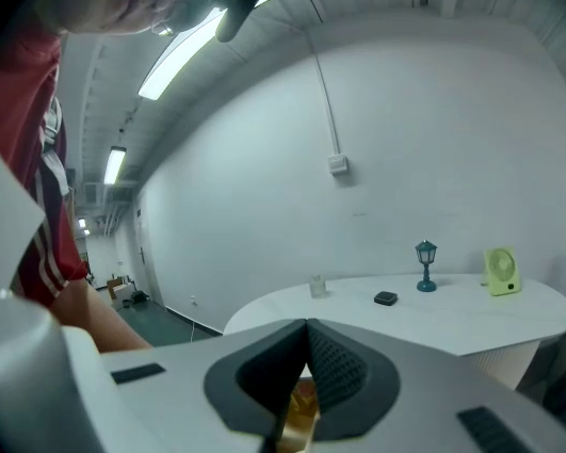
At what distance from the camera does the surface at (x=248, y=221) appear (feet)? 3.7 ft
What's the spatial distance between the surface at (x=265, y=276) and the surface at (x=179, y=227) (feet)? 4.2 ft
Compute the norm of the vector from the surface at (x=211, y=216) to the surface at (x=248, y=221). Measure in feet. 1.5 ft
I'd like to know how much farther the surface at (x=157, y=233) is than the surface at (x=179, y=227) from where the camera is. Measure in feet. 1.5 ft
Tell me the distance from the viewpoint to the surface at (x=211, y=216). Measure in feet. 4.5 ft
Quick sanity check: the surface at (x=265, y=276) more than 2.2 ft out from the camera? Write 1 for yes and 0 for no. 1
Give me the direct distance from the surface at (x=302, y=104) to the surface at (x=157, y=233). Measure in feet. 8.2 ft
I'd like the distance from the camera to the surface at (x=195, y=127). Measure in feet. 4.9 ft
